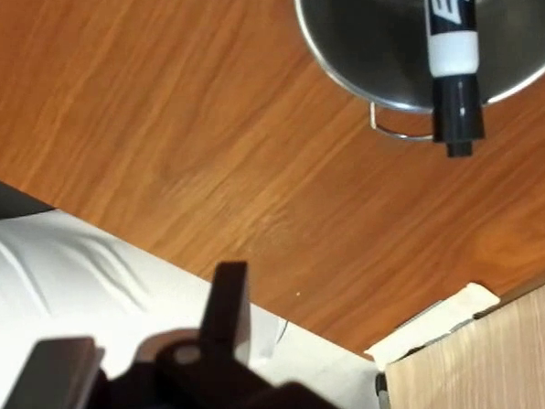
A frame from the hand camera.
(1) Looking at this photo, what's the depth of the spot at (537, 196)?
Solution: Roughly 35.6 cm from the viewpoint.
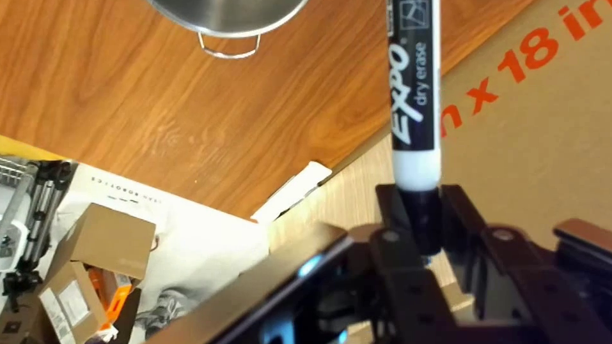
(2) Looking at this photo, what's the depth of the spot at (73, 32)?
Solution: Roughly 33.8 cm from the viewpoint.
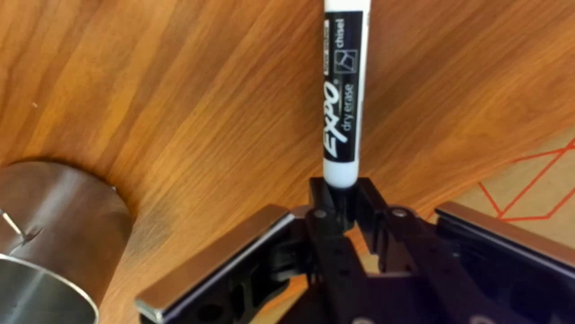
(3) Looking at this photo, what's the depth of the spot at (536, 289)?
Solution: Roughly 9.9 cm from the viewpoint.
